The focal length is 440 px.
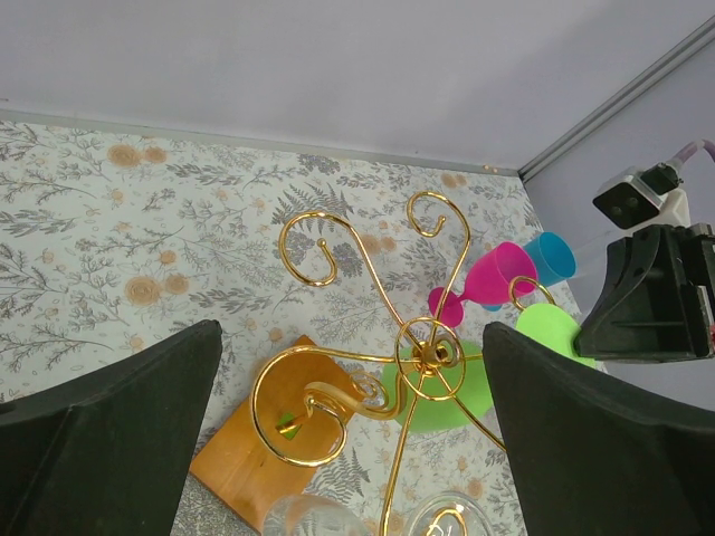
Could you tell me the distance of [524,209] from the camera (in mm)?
1024

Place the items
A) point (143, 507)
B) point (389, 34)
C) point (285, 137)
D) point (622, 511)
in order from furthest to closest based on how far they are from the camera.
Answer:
1. point (285, 137)
2. point (389, 34)
3. point (143, 507)
4. point (622, 511)

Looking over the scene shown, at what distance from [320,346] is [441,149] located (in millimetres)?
532

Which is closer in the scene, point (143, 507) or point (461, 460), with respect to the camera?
point (143, 507)

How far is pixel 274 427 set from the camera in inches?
20.37

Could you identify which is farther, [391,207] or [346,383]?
[391,207]

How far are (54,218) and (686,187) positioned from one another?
1053mm

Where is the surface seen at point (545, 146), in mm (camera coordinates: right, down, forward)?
(445, -305, 1040)

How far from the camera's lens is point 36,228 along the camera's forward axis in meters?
0.51

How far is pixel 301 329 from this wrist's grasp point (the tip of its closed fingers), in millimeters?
474

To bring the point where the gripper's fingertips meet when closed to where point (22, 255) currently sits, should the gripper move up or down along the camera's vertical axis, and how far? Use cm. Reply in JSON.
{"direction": "up", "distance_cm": 3.9}

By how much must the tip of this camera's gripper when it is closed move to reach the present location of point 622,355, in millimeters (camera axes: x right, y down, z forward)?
(187, 39, 152)

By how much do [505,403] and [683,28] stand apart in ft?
3.17

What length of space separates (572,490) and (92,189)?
2.065ft

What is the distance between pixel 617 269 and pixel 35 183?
64.0 cm

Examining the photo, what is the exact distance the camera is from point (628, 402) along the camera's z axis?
0.08 metres

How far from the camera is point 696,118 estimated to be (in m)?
0.81

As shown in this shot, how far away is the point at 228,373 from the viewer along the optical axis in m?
0.54

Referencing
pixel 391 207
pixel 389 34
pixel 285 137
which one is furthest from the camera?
pixel 391 207

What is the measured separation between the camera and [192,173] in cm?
63.9

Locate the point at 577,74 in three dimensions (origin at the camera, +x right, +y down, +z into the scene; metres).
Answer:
(0.410, -0.377, 0.814)

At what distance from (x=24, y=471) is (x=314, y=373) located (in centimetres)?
51.8

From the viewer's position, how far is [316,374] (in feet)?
1.88

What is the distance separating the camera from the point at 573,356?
298mm

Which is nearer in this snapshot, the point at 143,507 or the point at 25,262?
the point at 143,507

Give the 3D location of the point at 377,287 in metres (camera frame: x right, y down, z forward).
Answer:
(0.026, 0.022, 0.696)

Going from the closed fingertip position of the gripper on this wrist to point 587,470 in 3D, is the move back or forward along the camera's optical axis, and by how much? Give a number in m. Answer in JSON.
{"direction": "back", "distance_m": 0.066}
